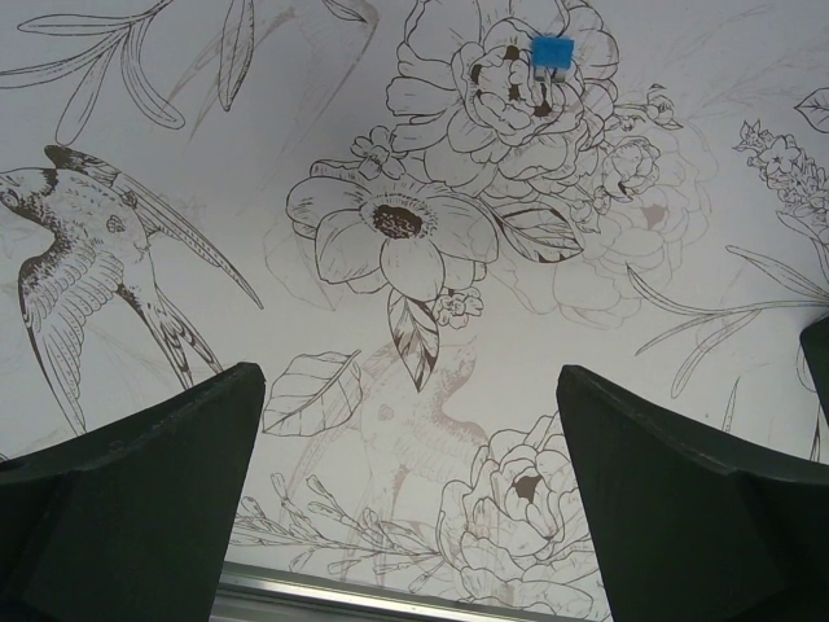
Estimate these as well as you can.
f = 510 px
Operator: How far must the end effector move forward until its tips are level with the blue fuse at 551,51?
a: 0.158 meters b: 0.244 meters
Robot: a
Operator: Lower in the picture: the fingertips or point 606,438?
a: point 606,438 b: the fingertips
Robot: a
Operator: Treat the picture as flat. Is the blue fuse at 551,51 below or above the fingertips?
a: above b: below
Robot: a
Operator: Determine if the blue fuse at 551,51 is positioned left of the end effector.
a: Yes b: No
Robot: b
